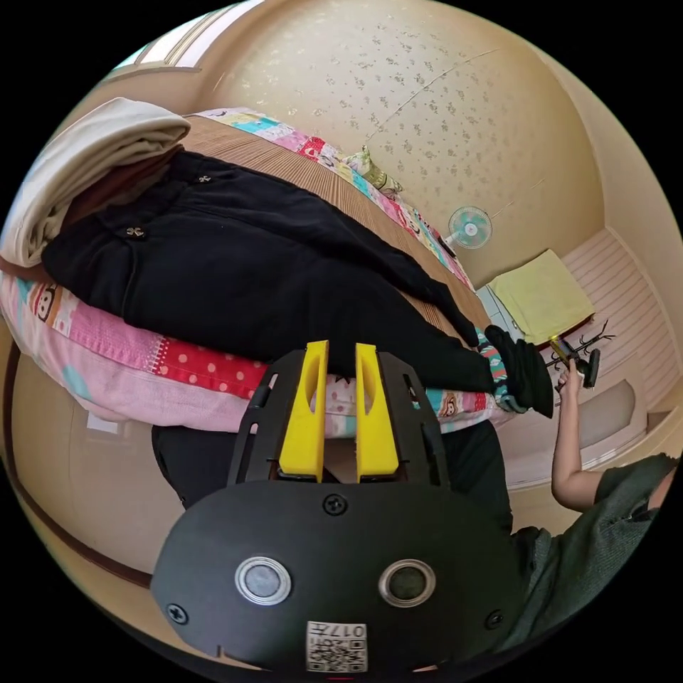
1. Let me know the depth of the spot at (x=263, y=181). Report lengths in mm. A rough figure will do. Number only.
332
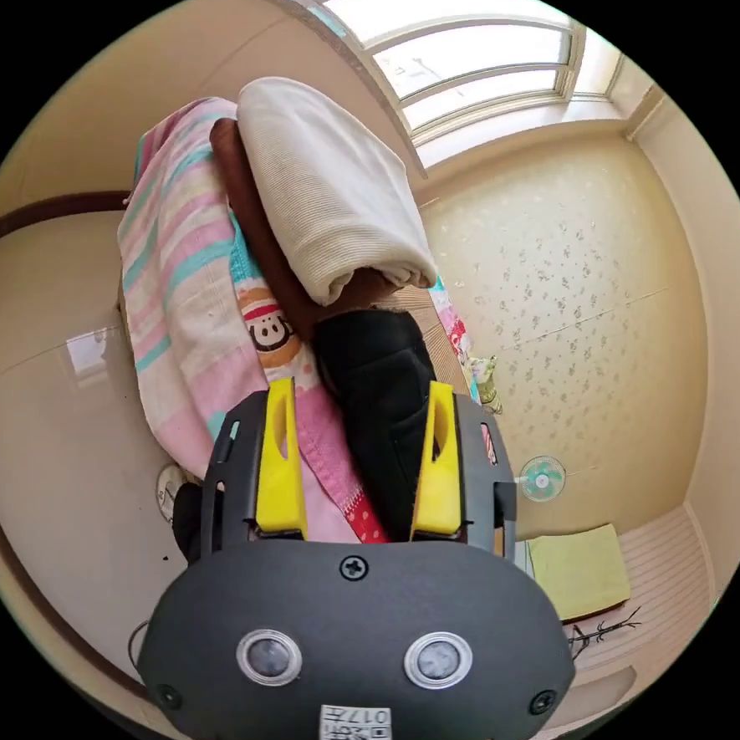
2. Let me know the depth of the spot at (x=472, y=256). Report lengths in mm. A rough figure will do. Number only.
1743
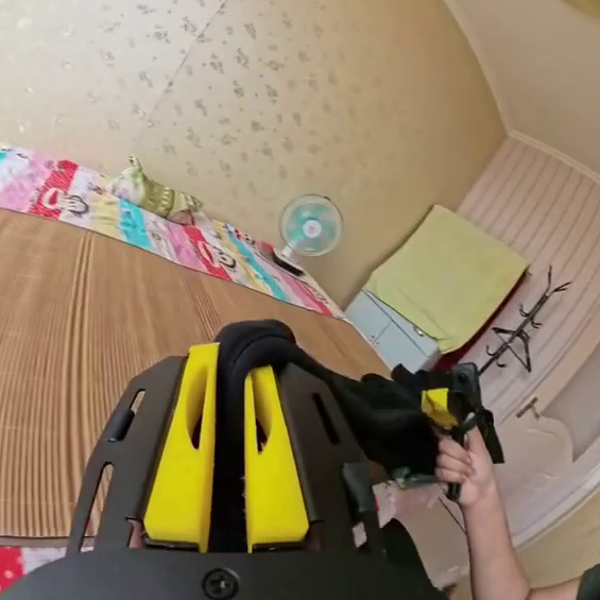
3. Let me know the depth of the spot at (x=411, y=120). Report lengths in mm. A rough figure will do. Number only.
2317
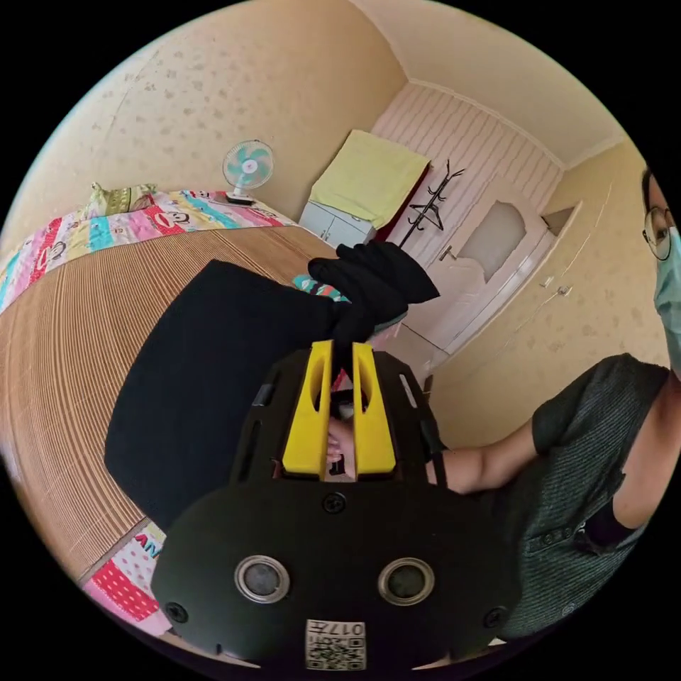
4. Let me know the depth of the spot at (x=201, y=212). Report lengths in mm. A rough figure will do. Number only.
909
